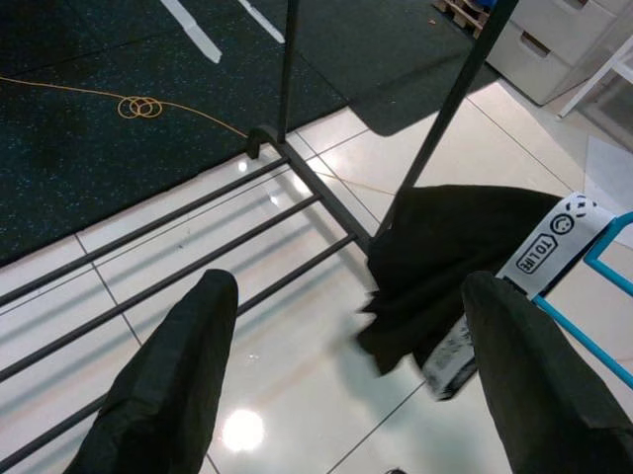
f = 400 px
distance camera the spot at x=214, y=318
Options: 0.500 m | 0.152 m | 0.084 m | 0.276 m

0.084 m

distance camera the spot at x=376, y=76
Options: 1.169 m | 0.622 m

1.169 m

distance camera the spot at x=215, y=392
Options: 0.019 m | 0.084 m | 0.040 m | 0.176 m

0.084 m

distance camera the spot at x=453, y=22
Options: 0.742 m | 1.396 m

1.396 m

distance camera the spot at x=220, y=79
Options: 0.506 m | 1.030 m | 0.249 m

1.030 m

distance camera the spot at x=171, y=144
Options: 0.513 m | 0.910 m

0.910 m

